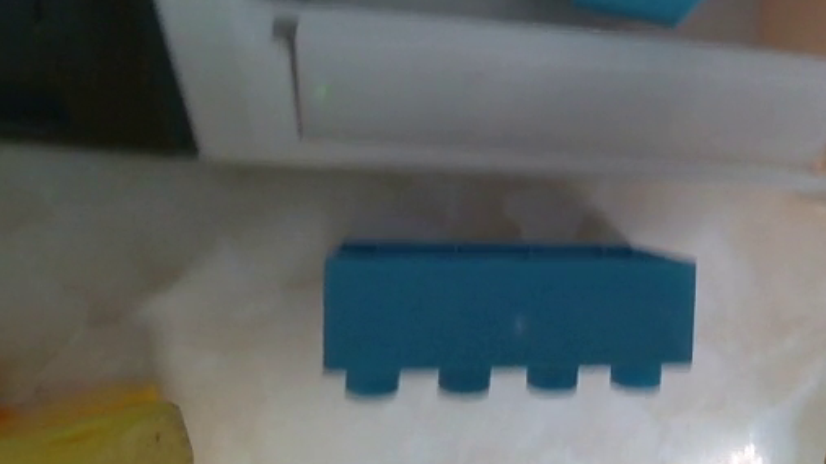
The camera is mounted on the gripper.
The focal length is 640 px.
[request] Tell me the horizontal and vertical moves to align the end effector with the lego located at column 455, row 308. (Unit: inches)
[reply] left: 0.4 and up: 0.4
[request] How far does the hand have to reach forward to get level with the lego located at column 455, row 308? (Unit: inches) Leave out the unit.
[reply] 0.7
